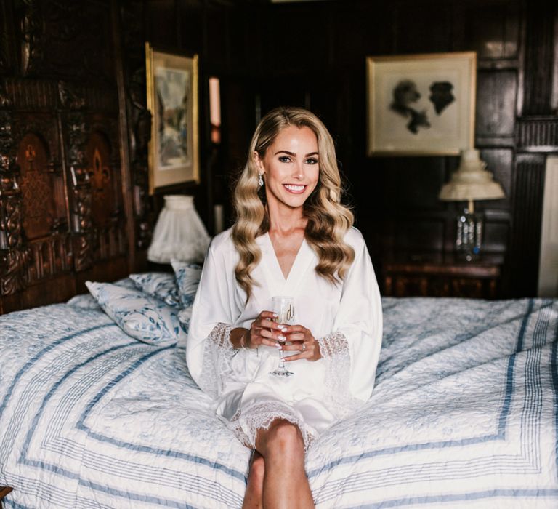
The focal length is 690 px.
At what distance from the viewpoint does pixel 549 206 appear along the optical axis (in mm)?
5820

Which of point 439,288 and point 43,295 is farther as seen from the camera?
point 439,288

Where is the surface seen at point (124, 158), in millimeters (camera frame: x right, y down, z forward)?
(-883, -547, 3965)

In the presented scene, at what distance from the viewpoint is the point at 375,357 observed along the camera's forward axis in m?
2.66

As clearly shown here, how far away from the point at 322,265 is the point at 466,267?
2765 millimetres

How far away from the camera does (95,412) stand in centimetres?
245

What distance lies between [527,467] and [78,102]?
258 cm

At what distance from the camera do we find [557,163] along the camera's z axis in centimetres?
573

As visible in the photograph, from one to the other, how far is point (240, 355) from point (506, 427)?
997 millimetres

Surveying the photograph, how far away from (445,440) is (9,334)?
5.56 feet

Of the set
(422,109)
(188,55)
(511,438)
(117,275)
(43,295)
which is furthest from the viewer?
(422,109)

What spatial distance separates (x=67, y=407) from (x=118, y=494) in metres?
0.38

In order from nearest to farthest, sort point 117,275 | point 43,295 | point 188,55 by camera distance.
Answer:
point 43,295, point 117,275, point 188,55

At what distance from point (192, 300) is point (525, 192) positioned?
3.65 m

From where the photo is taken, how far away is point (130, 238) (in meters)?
4.04

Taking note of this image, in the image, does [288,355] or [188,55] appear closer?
[288,355]

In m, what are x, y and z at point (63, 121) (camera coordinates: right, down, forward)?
(-1.04, -0.64, 3.34)

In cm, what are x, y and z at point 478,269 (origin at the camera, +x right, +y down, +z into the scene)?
(147, 11, 509)

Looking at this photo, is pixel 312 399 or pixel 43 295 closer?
pixel 312 399

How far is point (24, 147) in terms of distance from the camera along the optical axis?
10.2 feet

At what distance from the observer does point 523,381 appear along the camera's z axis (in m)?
2.56

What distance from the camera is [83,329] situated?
298 centimetres

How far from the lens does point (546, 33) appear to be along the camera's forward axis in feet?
18.4
